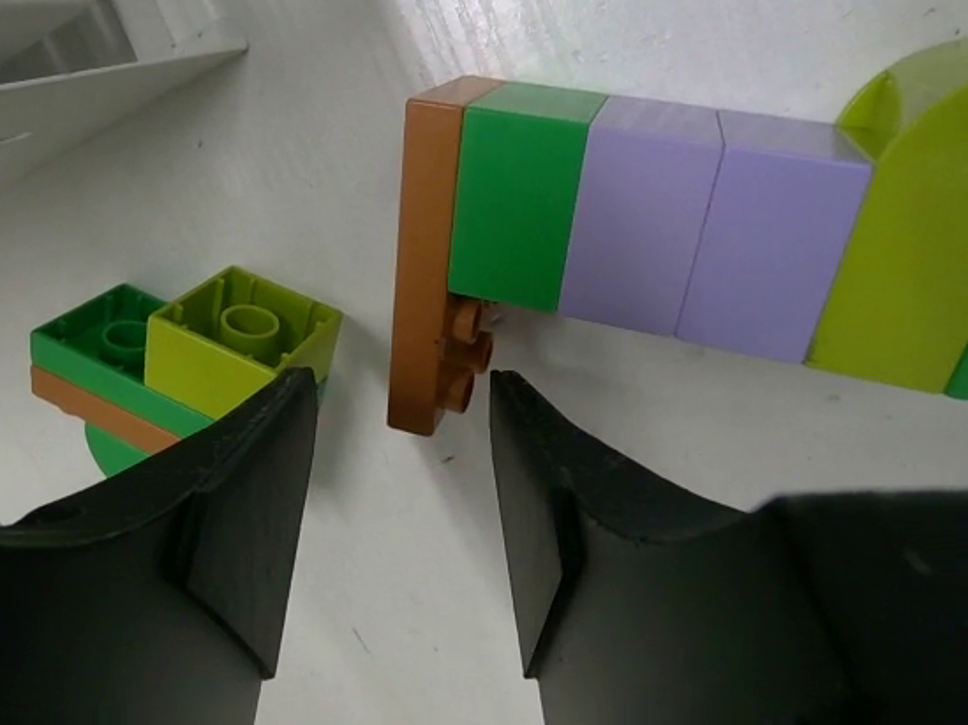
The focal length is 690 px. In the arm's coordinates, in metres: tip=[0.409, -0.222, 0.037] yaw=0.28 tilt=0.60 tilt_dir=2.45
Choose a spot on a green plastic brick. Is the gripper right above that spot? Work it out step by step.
Green plastic brick: pixel (528, 129)
Going straight down, the gripper lands at: (397, 386)
Gap right in the image ~ 0.030 m
Gap up in the image ~ 0.058 m
Image right, in the arm's axes = (cos(yaw), sin(yaw)) = (cos(0.28), sin(0.28)) = (0.961, 0.276)
Image up, in the arm's axes = (-sin(yaw), cos(yaw)) = (-0.276, 0.961)
Move = gap right * image right + gap up * image up = 0.030 * (0.961, 0.276) + 0.058 * (-0.276, 0.961) = (0.013, 0.064) m
Target = tip + move = (0.409, -0.222) + (0.013, 0.064) = (0.422, -0.158) m
Length of the move = sqrt(0.013**2 + 0.064**2) = 0.065 m
Lined up (within 0.02 m)? 0.065 >= 0.02, so no
